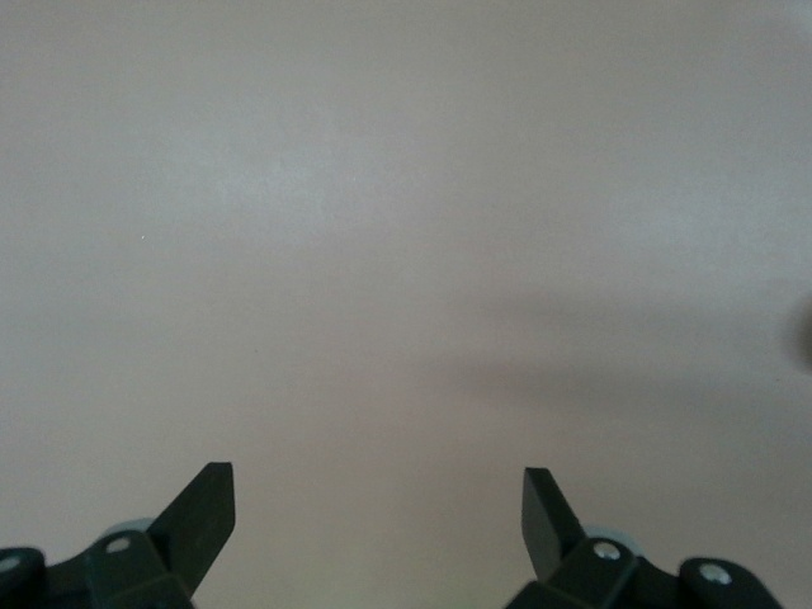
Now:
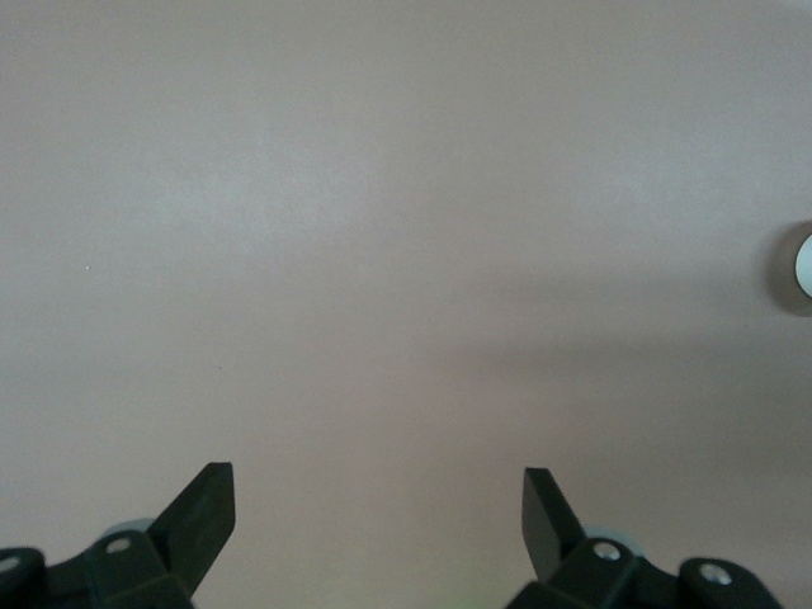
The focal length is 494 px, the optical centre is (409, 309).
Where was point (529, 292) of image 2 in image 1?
[568, 318]
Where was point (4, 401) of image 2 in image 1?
[46, 354]
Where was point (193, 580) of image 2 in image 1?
on the gripper
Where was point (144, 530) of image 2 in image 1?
on the gripper
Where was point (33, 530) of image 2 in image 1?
[56, 482]
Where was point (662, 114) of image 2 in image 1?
[723, 162]
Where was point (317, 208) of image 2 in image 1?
[373, 209]
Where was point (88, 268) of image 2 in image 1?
[143, 237]
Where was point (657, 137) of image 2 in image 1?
[715, 183]
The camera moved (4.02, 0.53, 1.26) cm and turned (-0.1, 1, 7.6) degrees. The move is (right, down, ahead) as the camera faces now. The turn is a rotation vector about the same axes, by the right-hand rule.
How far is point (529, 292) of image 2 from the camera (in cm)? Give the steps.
Same point in image 1: (568, 318)
Lens distortion: small
Corrected for the turn = (568, 318) rotated by (0.1, -1, -7.6) degrees = (558, 297)
Shift in x = 558 - 529 = 29 px
Pixels from centre = 558 - 409 = 149 px
Depth = (focal length * move right - pixels from centre * move ahead) / shift = (494 * 4.02 - 149 * 1.26) / 29 = (1985.88 - 187.74) / 29 = 1798.14 / 29 = 62.0 cm
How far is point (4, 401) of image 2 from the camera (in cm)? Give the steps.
Same point in image 1: (46, 354)
Lens distortion: small
Corrected for the turn = (46, 354) rotated by (0.1, -1, -7.6) degrees = (42, 403)
Shift in x = 42 - 4 = 38 px
Pixels from centre = 42 - 409 = -367 px
Depth = (focal length * move right - pixels from centre * move ahead) / shift = (494 * 4.02 - (-367) * 1.26) / 38 = (1985.88 - (-462.42)) / 38 = 2448.3 / 38 = 64.4 cm
